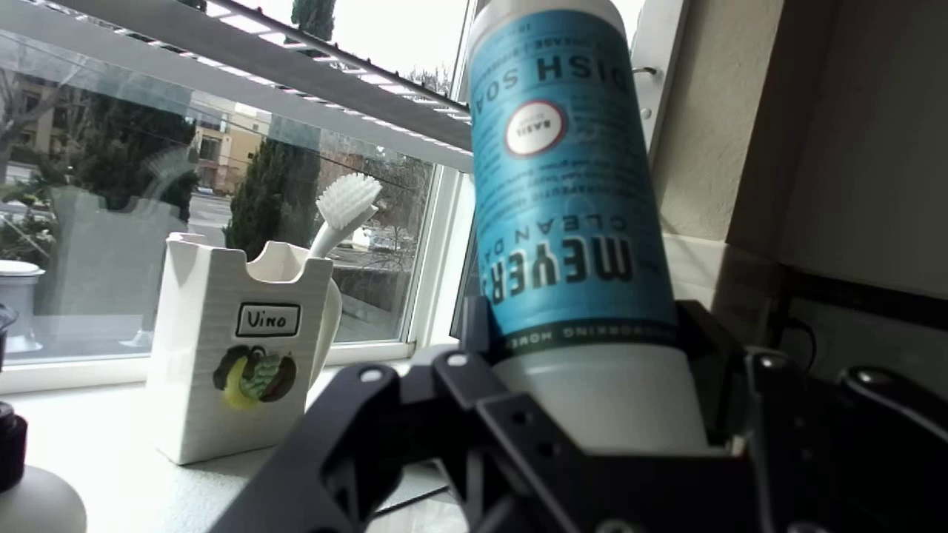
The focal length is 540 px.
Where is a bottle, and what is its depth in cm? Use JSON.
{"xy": [571, 250], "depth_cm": 14.1}
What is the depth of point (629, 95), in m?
0.169
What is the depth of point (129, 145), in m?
0.666
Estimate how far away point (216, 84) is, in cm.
45.9
